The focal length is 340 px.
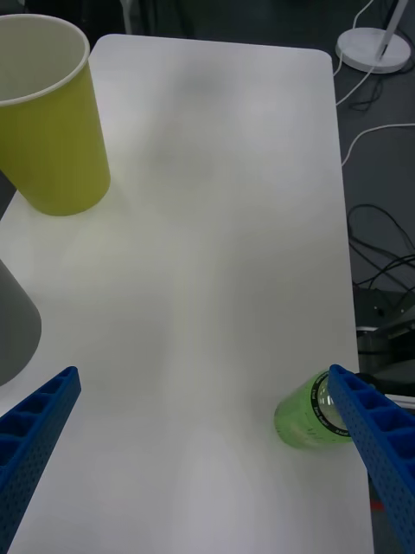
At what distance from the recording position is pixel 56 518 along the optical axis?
0.38 m

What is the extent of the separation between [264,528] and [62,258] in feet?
1.54

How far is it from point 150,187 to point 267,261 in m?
0.26

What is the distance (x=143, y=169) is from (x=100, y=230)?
159mm

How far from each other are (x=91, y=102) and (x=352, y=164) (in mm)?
1568

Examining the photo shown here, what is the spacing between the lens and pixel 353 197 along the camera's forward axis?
1609 mm

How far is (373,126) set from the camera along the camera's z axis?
6.081 ft

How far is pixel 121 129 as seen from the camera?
710mm

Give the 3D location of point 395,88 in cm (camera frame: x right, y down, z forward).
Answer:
(113.8, -114.1, 202.0)

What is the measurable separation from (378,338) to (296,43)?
7.510 feet

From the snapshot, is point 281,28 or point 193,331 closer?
point 193,331

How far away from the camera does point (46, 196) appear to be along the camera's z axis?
0.55 m

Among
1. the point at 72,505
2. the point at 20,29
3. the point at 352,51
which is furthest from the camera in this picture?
the point at 352,51

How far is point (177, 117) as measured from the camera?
2.394ft

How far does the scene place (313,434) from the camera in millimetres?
310

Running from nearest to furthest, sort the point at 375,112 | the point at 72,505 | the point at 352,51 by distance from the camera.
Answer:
the point at 72,505
the point at 375,112
the point at 352,51

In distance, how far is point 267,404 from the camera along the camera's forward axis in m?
0.45

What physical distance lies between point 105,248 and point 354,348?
0.41 metres

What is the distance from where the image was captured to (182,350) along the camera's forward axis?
48.2cm

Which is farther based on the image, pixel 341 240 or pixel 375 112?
pixel 375 112

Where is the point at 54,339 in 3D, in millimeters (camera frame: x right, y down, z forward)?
(-218, 88, 487)

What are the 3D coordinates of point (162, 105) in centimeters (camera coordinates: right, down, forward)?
(-9.6, -38.5, 74.9)
